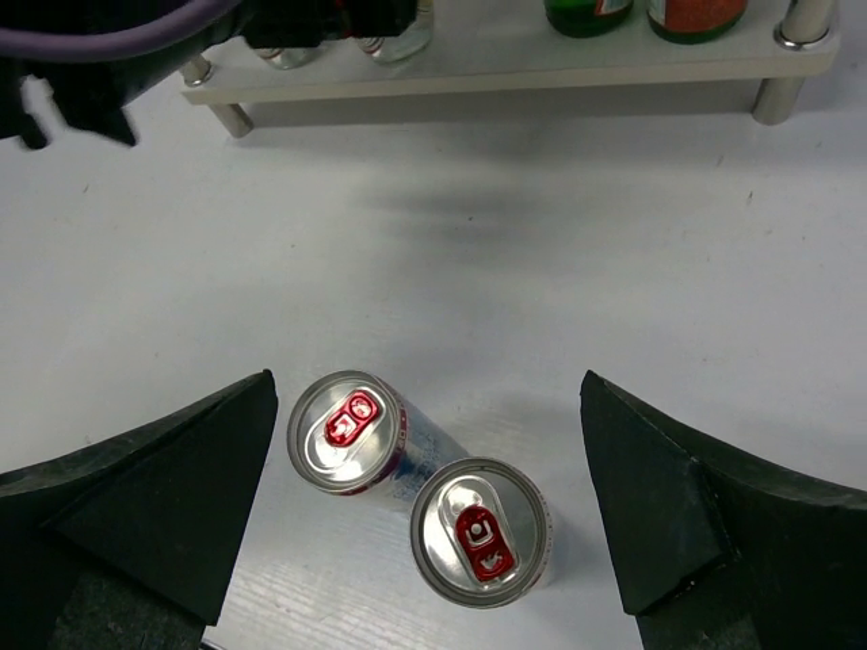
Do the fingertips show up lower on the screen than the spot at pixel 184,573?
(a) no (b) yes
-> a
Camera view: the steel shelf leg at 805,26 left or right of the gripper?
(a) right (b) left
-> a
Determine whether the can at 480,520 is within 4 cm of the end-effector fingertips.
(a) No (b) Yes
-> a
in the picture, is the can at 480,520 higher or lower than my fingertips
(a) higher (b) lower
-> b
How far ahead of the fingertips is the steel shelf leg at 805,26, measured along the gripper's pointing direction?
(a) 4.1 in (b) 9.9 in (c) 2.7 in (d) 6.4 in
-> b
